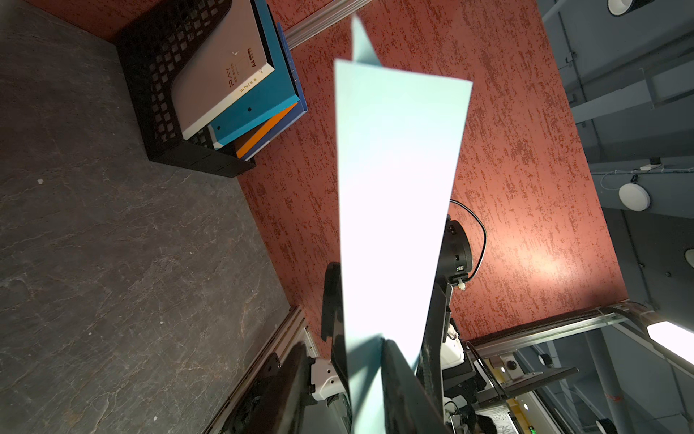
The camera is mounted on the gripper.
Estimate how far from the lens the surface at (429, 390) is.
A) 8 centimetres
B) 5 centimetres
C) 24 centimetres
D) 14 centimetres
Answer: D
Estimate how far from the lens the surface at (242, 315) is.
A) 99 centimetres
B) 59 centimetres
Answer: B
Estimate how far from the lens the surface at (488, 156) is.
A) 69 centimetres
B) 43 centimetres
Answer: A
Estimate how far from the lens the surface at (194, 51) is.
A) 47 centimetres
B) 74 centimetres
Answer: A
Estimate how far from the lens the surface at (78, 224) is.
A) 130 centimetres
B) 68 centimetres
C) 35 centimetres
D) 250 centimetres
Answer: C
Estimate how far from the lens the surface at (166, 92) is.
A) 73 centimetres
B) 49 centimetres
Answer: B
